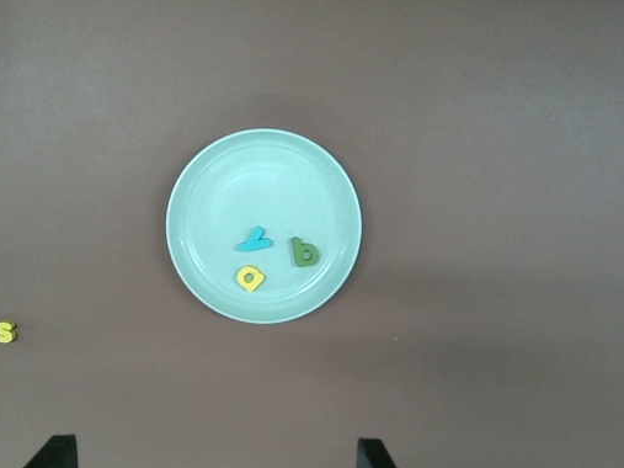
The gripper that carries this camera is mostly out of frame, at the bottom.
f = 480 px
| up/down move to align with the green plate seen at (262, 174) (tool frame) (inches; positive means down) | -4.9 |
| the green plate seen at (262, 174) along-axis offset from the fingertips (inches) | 13.6 |
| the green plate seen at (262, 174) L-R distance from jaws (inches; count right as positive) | 0.9 |
